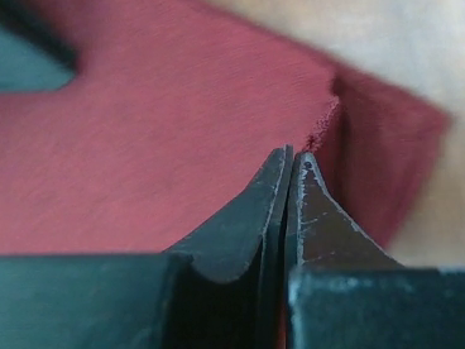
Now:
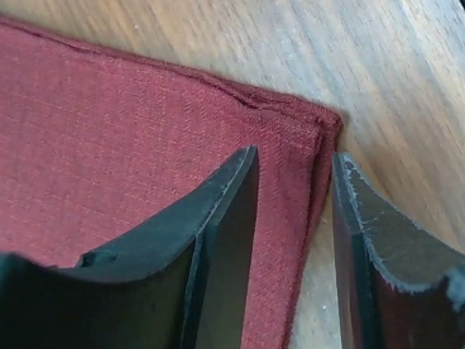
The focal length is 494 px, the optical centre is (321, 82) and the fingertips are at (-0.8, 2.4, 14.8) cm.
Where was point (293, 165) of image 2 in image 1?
[392, 156]
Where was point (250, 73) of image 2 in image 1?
[365, 60]
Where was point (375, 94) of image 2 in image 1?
out of view
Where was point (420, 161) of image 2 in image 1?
out of view
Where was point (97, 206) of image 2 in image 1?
[192, 159]
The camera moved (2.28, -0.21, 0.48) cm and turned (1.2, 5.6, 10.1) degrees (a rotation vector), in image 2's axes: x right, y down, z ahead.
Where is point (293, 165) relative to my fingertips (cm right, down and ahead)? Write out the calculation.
In image 1: (392, 156)
Lens distortion: small
Without the rotation = (392, 156) rotated by (-1.2, -5.6, -10.1) degrees = (356, 156)
Shift in x = 356 − 293 = 63 px
Pixels from centre = 356 − 321 = 35 px
Depth = (focal length × move right − pixels from centre × move ahead) ÷ shift = (494 × 2.28 − 35 × 0.48) ÷ 63 = (1126.32 − 16.8) ÷ 63 = 1109.52 ÷ 63 = 17.6 cm
Right of the camera = (x − centre x) × depth ÷ focal length = (293 − 321) × 17.6 ÷ 494 = -1.0 cm
Down from the camera = (y − centre y) × depth ÷ focal length = (165 − 82) × 17.6 ÷ 494 = 3.0 cm
Offset = (right, down, depth) − fingertips = (-1.0, 3.0, 17.6) − (-0.8, 2.4, 14.8) = (-0.2, 0.6, 2.8) cm
Is that point where the fingertips would close? no
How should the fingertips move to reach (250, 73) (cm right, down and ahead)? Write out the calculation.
In image 1: (365, 60)
Lens distortion: small
Without the rotation = (365, 60) rotated by (-1.2, -5.6, -10.1) degrees = (313, 67)
Shift in x = 313 − 250 = 63 px
Pixels from centre = 313 − 321 = -8 px
Depth = (focal length × move right − pixels from centre × move ahead) ÷ shift = (494 × 2.28 − (-8) × 0.48) ÷ 63 = (1126.32 − (-3.84)) ÷ 63 = 1130.16 ÷ 63 = 17.9 cm
Right of the camera = (x − centre x) × depth ÷ focal length = (250 − 321) × 17.9 ÷ 494 = -2.6 cm
Down from the camera = (y − centre y) × depth ÷ focal length = (73 − 82) × 17.9 ÷ 494 = -0.3 cm
Offset = (right, down, depth) − fingertips = (-2.6, -0.3, 17.9) − (-0.8, 2.4, 14.8) = (-1.8, -2.7, 3.1) cm
Is that point where the fingertips would close? no
